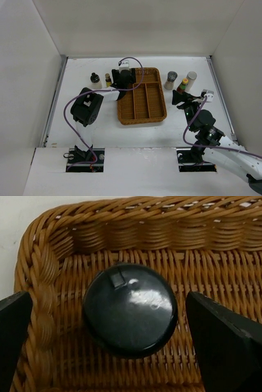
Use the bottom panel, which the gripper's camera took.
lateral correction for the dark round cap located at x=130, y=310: right
